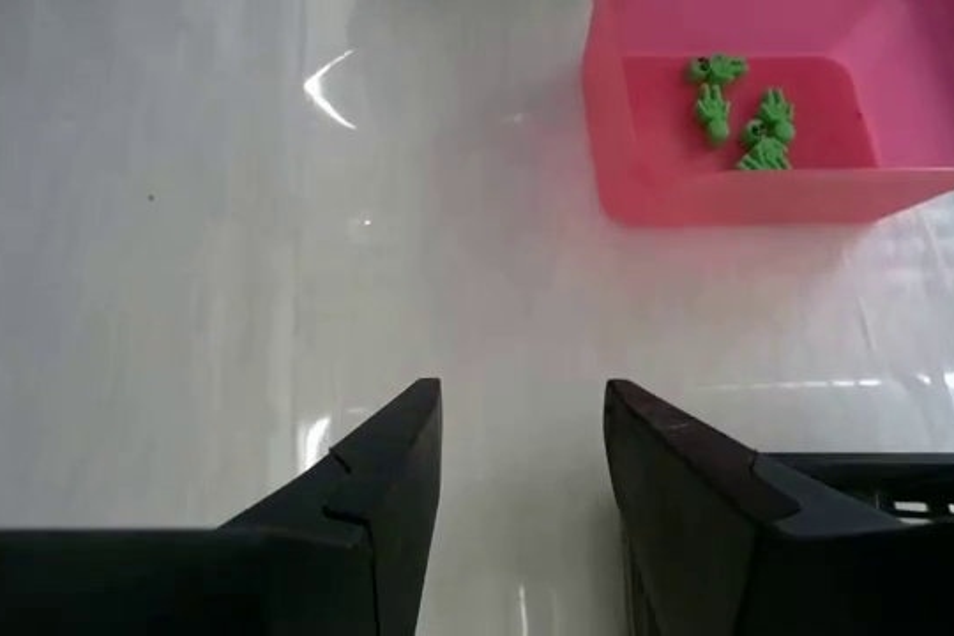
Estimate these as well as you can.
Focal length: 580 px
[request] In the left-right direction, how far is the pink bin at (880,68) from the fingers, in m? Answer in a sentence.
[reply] In the left-right direction, the pink bin at (880,68) is displaced from the claw by 0.214 metres right.
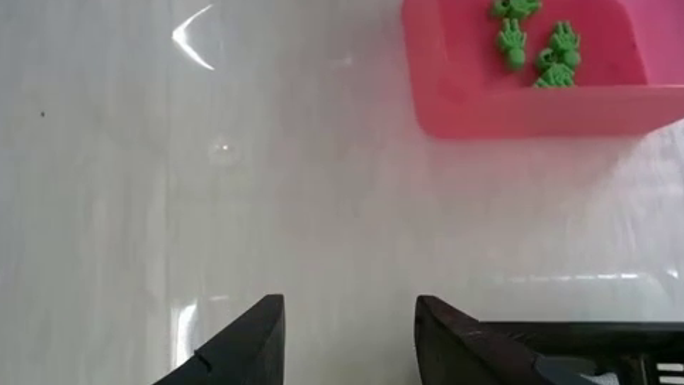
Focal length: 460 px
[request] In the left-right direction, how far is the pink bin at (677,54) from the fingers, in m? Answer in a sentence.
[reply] In the left-right direction, the pink bin at (677,54) is displaced from the claw by 0.219 metres right.
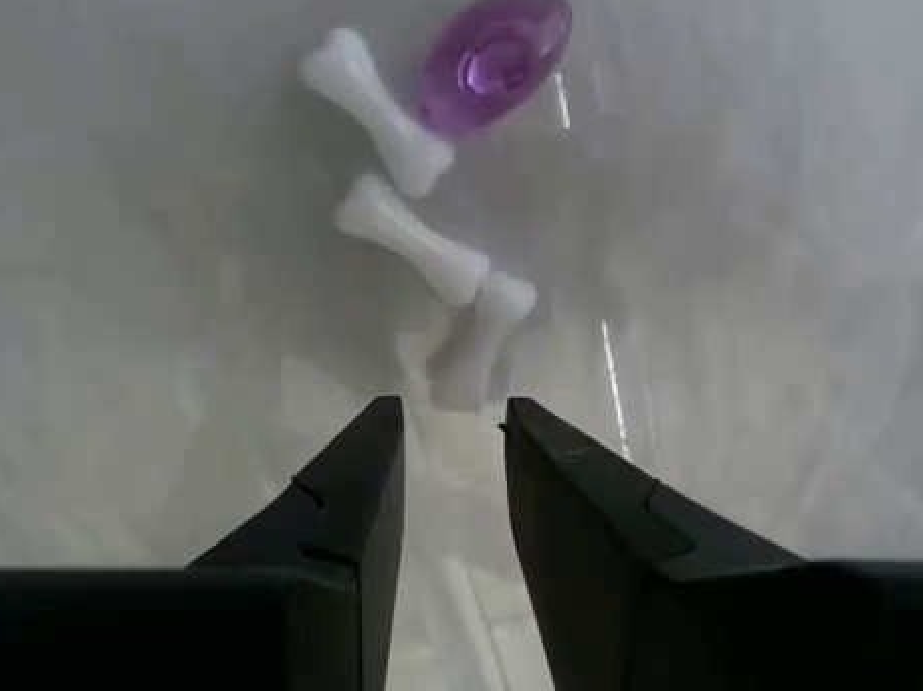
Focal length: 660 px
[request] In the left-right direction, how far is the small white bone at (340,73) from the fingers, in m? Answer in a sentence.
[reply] In the left-right direction, the small white bone at (340,73) is displaced from the claw by 0.020 metres left.
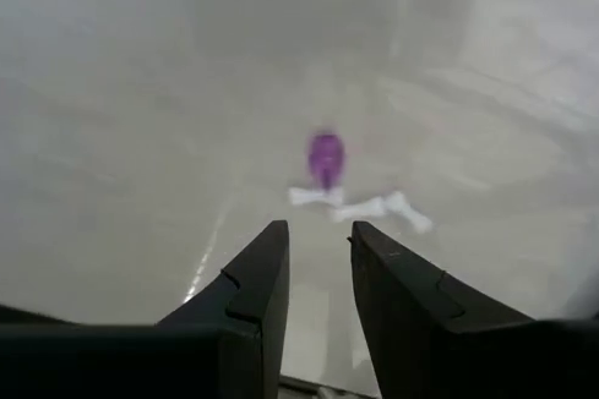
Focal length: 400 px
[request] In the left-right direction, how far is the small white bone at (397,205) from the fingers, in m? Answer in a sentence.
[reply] In the left-right direction, the small white bone at (397,205) is displaced from the claw by 0.037 metres right.
